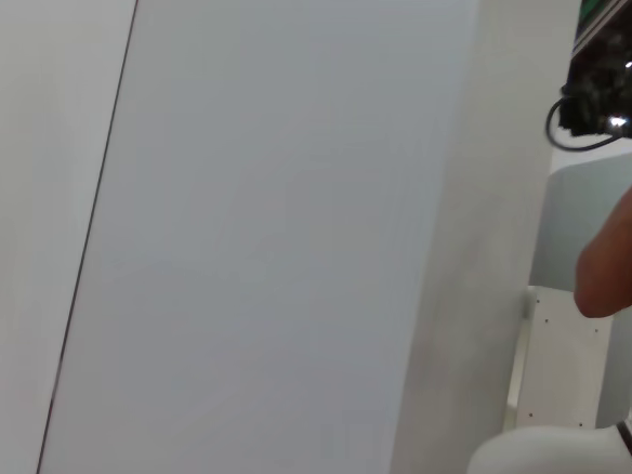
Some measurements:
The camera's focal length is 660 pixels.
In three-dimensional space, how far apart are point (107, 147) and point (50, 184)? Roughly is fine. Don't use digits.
Ten centimetres.
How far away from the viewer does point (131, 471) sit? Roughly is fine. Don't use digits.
Seventy centimetres.
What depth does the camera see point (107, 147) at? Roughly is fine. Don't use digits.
Seventy centimetres.
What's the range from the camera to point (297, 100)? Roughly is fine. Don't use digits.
Seventy centimetres.
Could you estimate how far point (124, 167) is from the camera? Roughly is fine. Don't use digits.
Seventy centimetres.
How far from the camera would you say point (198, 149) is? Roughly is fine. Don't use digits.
Seventy centimetres.
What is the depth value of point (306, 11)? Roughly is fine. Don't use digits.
Seventy centimetres.
